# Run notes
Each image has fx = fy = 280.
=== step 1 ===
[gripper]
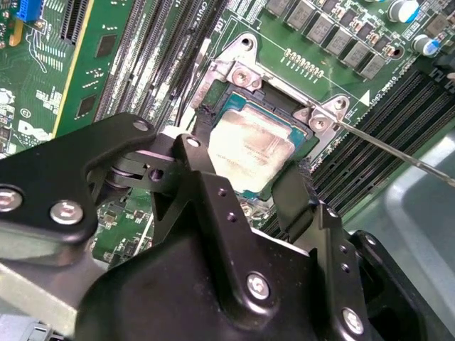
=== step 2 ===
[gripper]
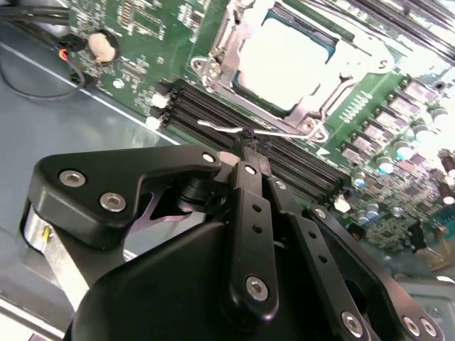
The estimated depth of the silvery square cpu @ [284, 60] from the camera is 15.9 cm.
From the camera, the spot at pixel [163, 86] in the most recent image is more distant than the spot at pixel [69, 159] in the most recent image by 10.7 cm.
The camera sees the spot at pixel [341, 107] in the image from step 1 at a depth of 14.4 cm.
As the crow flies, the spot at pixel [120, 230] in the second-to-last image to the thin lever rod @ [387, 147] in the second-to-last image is 17.1 cm.
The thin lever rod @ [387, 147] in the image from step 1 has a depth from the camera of 11.1 cm.
